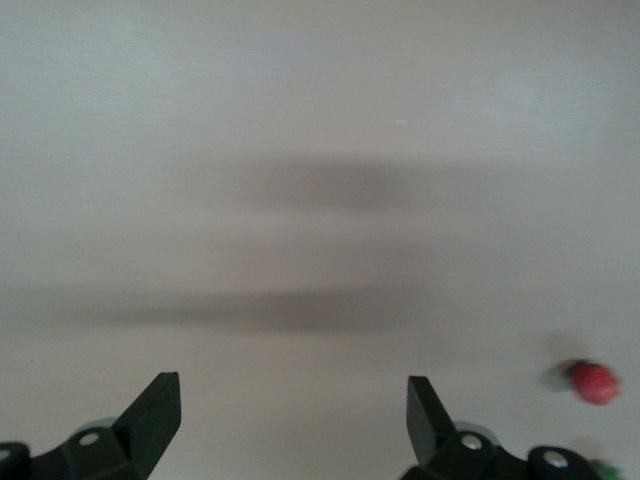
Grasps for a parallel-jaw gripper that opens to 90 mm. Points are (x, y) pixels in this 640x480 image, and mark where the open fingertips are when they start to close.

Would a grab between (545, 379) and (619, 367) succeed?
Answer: Yes

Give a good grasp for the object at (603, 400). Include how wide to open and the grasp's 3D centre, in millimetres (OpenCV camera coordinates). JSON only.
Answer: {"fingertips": [[550, 405], [615, 345]], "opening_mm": 70, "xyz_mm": [212, 109, 312]}

